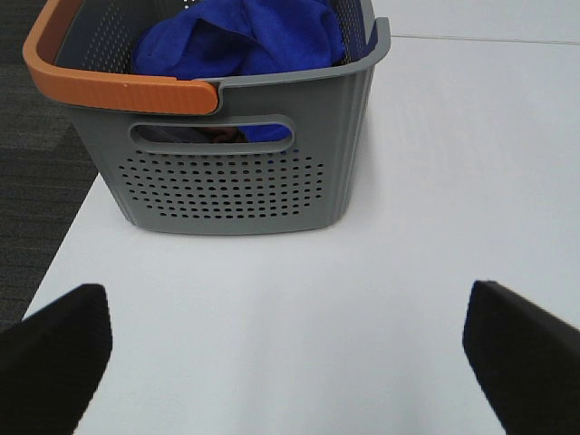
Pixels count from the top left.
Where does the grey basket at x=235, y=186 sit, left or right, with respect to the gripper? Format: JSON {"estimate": "left"}
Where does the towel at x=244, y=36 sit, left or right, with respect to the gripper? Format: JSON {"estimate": "left"}
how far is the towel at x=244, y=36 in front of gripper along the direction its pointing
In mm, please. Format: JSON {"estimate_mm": 422}
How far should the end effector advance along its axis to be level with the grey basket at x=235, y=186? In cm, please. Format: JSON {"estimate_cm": 25.7}
